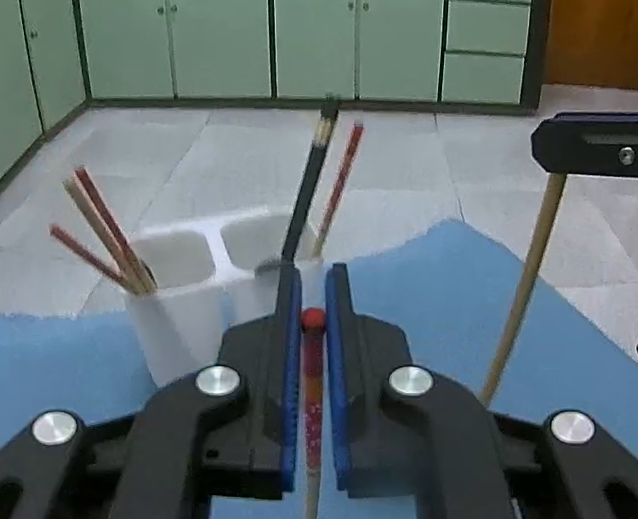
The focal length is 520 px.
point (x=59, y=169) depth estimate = 70.3 inches.
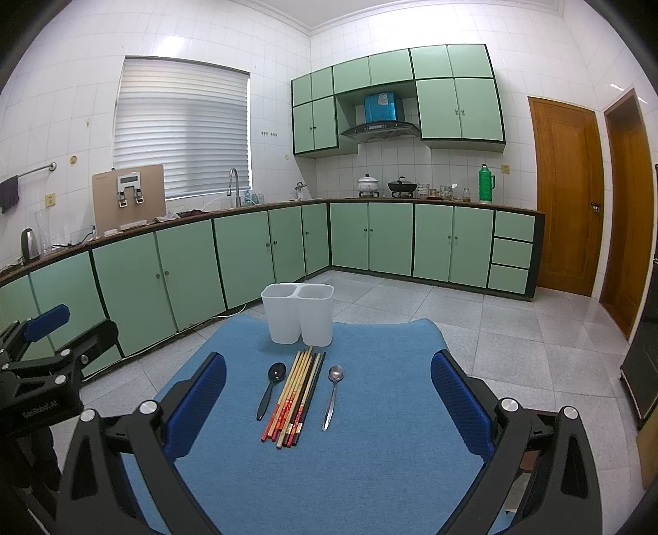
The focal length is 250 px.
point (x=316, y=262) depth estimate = 102.2 inches.
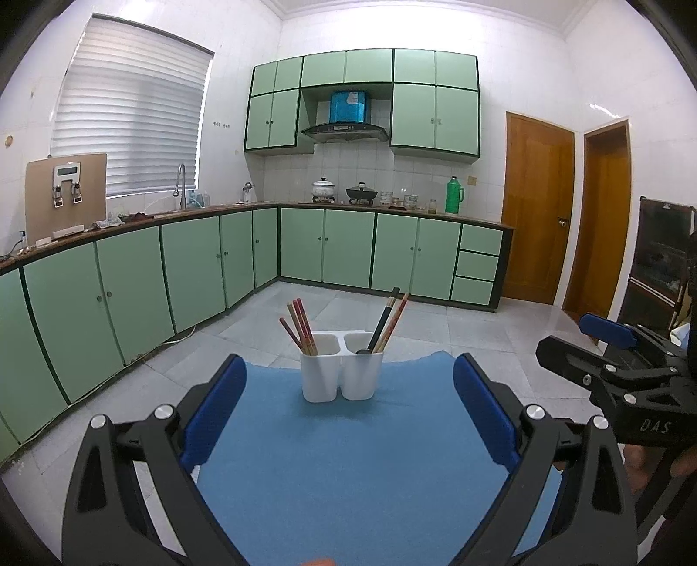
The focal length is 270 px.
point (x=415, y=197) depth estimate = 85.7 inches.
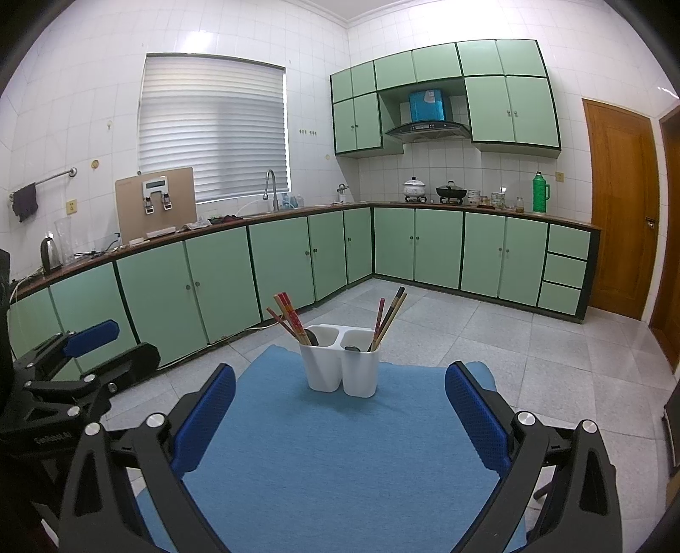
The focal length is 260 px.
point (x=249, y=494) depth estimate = 11.2 inches.
